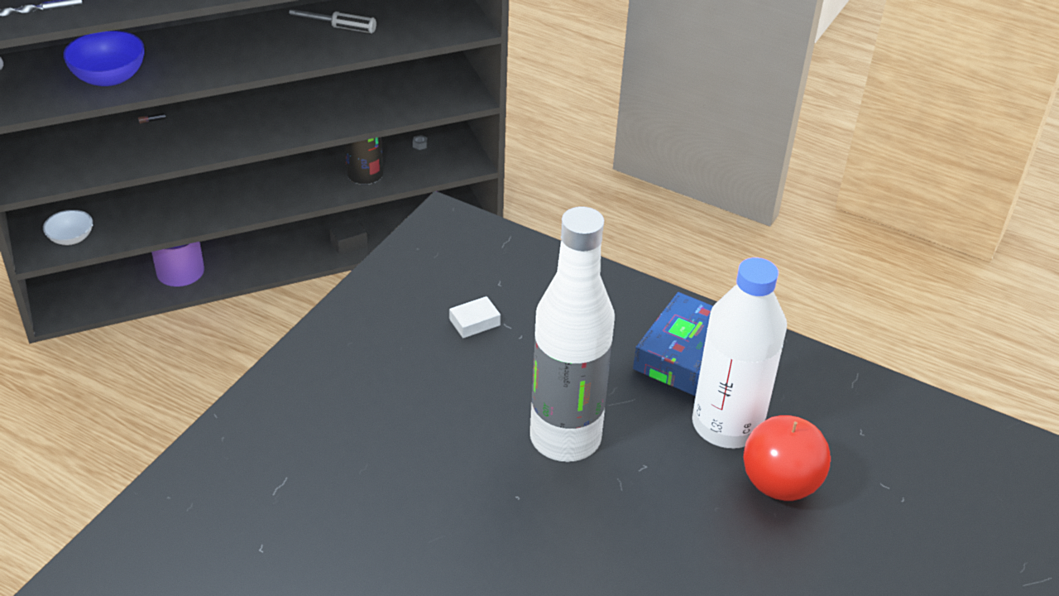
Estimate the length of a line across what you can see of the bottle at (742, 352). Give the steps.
Physical size ≈ 5.9 cm
Edge pixels: (705, 345), (779, 360)
Size in the image = √((779 - 705)² + (360 - 345)²) = 76 px
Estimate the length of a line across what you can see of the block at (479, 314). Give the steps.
Physical size ≈ 4.2 cm
Edge pixels: (453, 324), (496, 309)
Size in the image = √((496 - 453)² + (324 - 309)²) = 46 px
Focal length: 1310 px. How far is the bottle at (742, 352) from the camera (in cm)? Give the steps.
Distance from the camera = focal length × physical size / size in the image = 1310 × 5.9 / 76 = 101.7 cm
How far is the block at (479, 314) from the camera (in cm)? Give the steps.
Distance from the camera = focal length × physical size / size in the image = 1310 × 4.2 / 46 = 119.6 cm
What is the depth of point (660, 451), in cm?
108.7
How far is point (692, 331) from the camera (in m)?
1.153
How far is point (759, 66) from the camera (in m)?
2.390
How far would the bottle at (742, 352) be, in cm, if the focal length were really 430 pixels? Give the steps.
Distance from the camera = focal length × physical size / size in the image = 430 × 5.9 / 76 = 33.4 cm
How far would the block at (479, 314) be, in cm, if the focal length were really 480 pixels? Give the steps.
Distance from the camera = focal length × physical size / size in the image = 480 × 4.2 / 46 = 43.8 cm
